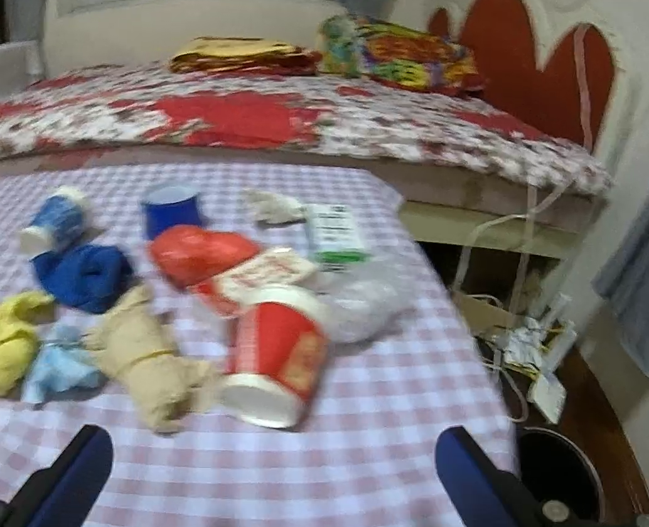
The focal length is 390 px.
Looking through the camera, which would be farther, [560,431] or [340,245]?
[560,431]

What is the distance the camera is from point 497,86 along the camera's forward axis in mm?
1261

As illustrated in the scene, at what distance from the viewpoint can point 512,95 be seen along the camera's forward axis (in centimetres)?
118.6

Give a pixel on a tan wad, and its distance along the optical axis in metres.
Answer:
(150, 356), 0.241 metres

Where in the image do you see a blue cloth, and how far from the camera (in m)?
[84,278], 0.292 m

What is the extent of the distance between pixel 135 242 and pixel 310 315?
0.880ft

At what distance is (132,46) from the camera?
1730mm

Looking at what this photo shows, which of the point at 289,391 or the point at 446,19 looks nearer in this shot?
the point at 289,391

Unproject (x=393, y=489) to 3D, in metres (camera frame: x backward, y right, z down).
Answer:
(-0.201, 0.046, 0.133)

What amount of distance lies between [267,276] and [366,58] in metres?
1.357

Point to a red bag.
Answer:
(203, 256)

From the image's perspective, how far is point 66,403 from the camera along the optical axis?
22.1 cm

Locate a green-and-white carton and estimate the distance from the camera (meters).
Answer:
[335,234], 0.397 meters

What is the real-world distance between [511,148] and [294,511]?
855mm

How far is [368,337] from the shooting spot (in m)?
0.332

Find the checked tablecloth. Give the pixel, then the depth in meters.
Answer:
(282, 519), 0.178 meters

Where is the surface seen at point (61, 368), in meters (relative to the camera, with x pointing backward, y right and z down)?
(-0.222, -0.189, 0.071)

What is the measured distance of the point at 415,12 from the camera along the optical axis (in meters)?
1.923

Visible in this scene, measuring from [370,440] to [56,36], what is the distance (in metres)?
2.505

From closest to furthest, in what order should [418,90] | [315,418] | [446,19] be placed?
[315,418]
[418,90]
[446,19]

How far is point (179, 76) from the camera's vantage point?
106.3cm

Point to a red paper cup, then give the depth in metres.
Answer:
[275,356], 0.234 metres

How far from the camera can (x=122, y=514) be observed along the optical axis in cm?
15.8
